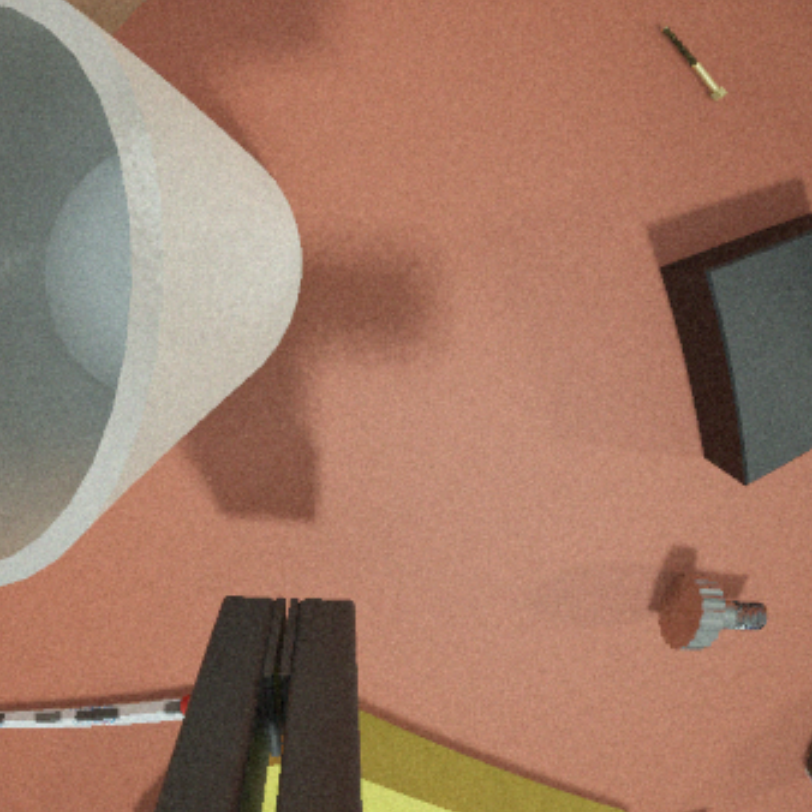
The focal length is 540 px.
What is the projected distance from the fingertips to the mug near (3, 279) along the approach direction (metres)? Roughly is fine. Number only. 0.02
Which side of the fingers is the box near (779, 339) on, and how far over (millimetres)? 118 right
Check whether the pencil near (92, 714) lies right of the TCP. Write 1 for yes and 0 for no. 0
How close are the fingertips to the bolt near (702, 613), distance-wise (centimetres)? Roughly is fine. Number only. 12
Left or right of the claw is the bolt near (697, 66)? right
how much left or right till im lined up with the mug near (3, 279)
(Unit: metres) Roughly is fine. 0.07 left
